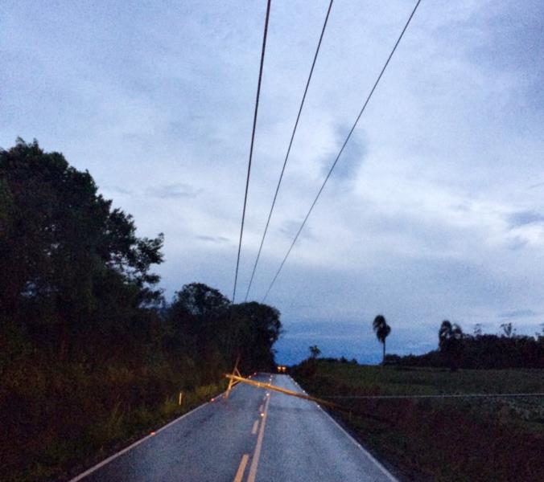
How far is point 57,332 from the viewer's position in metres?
25.1

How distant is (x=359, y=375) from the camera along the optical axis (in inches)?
2879

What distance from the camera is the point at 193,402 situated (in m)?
31.0

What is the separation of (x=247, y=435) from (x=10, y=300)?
29.4ft

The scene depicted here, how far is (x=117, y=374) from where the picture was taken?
22953 mm

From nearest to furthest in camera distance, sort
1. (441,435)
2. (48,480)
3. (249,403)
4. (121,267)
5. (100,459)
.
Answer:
(48,480) < (100,459) < (441,435) < (249,403) < (121,267)

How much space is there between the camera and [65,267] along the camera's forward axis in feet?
71.1

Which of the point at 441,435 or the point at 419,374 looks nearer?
the point at 441,435

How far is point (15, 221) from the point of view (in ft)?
62.2

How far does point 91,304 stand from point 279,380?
154 ft

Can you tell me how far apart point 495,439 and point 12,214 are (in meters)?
14.8

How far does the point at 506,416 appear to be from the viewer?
1050 inches

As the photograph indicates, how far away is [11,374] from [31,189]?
684 centimetres

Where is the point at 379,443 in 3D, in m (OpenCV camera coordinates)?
(3.32, 6.28, 19.34)

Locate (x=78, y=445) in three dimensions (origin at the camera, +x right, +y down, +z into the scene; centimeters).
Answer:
(-448, 474, 1450)

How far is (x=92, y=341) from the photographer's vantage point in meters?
28.1

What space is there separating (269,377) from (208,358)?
20573mm

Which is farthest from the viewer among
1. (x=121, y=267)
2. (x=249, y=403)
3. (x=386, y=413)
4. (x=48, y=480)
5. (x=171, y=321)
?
(x=171, y=321)

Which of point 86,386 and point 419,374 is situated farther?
point 419,374

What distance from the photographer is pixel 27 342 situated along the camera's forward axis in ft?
66.8

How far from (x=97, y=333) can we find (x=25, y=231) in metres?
10.4

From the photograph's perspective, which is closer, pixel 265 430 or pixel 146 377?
pixel 265 430

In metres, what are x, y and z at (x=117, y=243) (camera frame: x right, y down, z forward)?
(-9.27, 0.17, 37.69)
